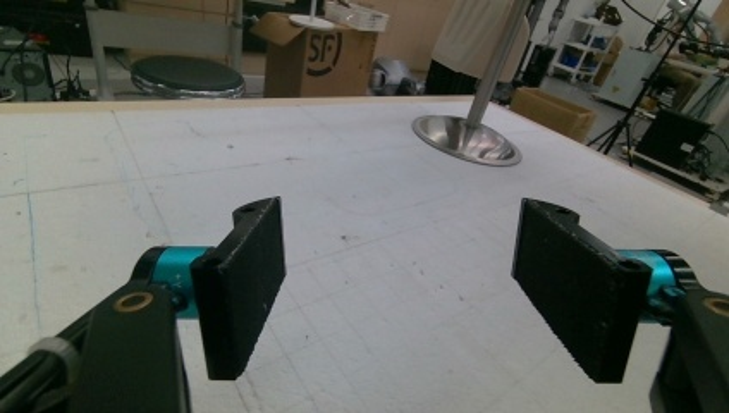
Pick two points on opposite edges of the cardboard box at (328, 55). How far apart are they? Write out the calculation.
Actual size ≈ 54.7 cm
Endpoints: (267, 55), (372, 55)
Apparent size = 372 - 267 = 105 px
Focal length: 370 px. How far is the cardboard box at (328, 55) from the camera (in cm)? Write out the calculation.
Distance from the camera = focal length * actual size / apparent size = 370 * 54.7 / 105 = 192.8 cm
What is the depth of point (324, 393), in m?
0.170
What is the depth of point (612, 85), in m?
3.988
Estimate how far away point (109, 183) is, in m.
0.263
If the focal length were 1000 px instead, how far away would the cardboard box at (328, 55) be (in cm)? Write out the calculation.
Distance from the camera = focal length * actual size / apparent size = 1000 * 54.7 / 105 = 521.0 cm
